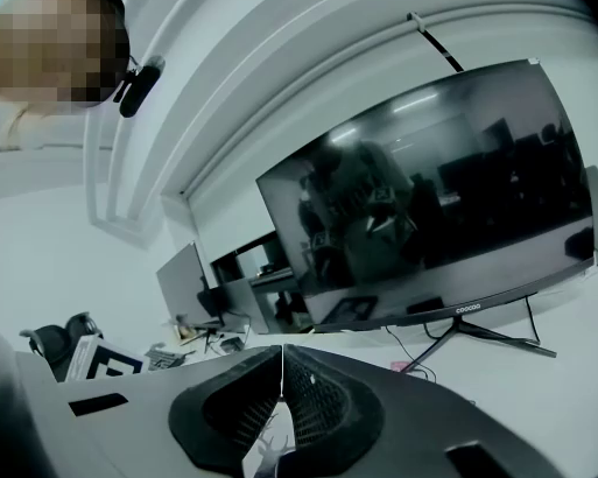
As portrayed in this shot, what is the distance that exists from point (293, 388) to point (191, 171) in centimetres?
129.5

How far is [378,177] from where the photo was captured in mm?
257

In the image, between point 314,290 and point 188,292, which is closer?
point 314,290

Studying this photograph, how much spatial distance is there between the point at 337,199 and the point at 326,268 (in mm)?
124

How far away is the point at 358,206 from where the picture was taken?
27.8 cm

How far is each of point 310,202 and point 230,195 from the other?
82.0 cm

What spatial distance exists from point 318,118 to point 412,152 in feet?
2.005

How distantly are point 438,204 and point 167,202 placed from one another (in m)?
1.470

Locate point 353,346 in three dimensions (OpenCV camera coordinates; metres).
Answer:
(0.148, 0.275, 0.399)

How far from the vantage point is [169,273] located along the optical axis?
75.0cm

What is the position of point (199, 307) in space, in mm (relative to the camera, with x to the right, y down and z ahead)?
(-421, 285, 640)

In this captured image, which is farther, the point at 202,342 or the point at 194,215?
the point at 194,215

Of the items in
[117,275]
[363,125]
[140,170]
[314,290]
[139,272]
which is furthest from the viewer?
[139,272]

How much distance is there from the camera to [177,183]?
3.474ft

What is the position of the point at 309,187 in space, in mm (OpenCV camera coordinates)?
(19, -92, 309)

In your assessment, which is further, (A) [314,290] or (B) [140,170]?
(B) [140,170]

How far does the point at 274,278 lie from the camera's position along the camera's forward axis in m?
1.007

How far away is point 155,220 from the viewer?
1152mm

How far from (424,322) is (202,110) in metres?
1.173

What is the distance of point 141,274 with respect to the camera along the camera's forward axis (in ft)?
4.277

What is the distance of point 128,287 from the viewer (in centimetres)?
116.6

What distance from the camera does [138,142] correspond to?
846 mm

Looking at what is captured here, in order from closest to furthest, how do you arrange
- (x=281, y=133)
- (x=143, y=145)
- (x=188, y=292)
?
(x=188, y=292)
(x=281, y=133)
(x=143, y=145)
